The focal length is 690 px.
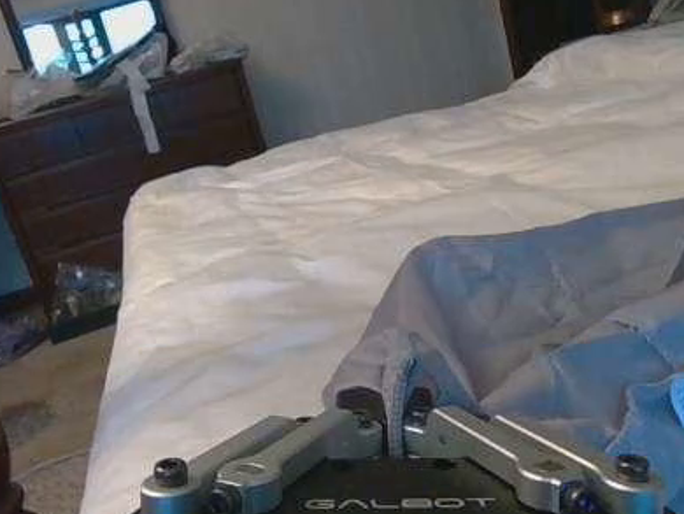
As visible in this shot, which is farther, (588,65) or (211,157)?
(211,157)

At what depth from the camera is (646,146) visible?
86.5 cm

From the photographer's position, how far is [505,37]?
3.895m

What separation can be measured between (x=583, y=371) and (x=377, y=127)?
143.2cm

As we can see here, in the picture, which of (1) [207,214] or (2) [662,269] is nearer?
(2) [662,269]

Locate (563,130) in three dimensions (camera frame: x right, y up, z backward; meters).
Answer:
(0.362, 0.206, -1.121)

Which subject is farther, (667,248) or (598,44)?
(598,44)

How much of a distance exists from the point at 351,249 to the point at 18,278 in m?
3.164

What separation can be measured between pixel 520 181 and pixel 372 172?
0.322 meters

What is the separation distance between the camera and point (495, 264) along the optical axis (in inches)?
16.59

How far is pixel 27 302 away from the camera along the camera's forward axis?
3473 millimetres

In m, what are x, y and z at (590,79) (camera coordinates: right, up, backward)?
(0.588, 0.420, -1.624)

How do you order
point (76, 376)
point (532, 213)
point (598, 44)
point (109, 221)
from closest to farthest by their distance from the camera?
point (532, 213) < point (598, 44) < point (76, 376) < point (109, 221)

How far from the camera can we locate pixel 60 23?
10.618ft

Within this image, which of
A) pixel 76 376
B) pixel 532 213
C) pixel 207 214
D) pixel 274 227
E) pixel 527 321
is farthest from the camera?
pixel 76 376

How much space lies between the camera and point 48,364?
8.545 feet

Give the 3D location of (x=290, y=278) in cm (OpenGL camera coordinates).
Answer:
(-5.3, -2.1, -71.6)

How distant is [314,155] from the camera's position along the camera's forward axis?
1.476m

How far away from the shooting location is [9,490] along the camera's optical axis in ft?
2.102

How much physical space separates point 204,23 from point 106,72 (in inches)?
27.19

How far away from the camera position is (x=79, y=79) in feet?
9.762

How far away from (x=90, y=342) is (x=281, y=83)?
1.691 meters

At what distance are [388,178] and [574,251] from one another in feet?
2.137
